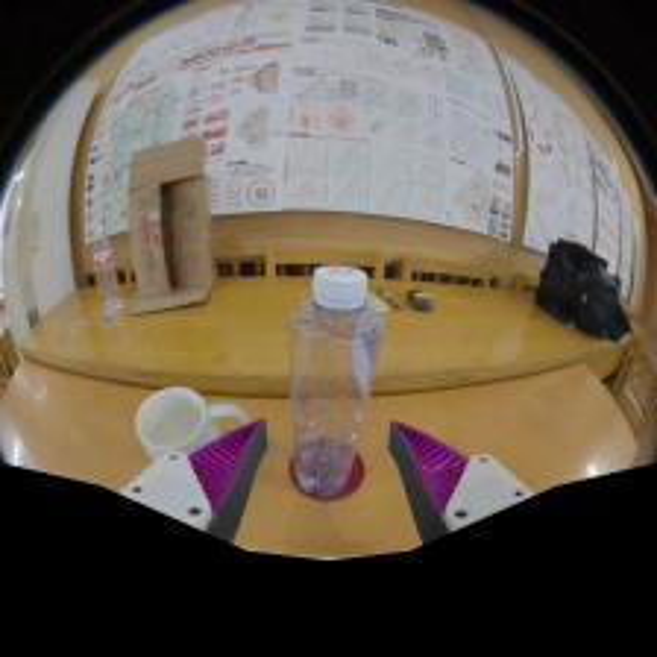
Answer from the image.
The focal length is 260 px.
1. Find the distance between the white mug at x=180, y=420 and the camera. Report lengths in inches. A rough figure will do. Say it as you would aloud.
Nine inches
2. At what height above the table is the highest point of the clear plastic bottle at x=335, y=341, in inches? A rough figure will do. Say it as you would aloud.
Nine inches
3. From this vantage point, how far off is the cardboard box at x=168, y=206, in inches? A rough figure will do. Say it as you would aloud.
Nineteen inches
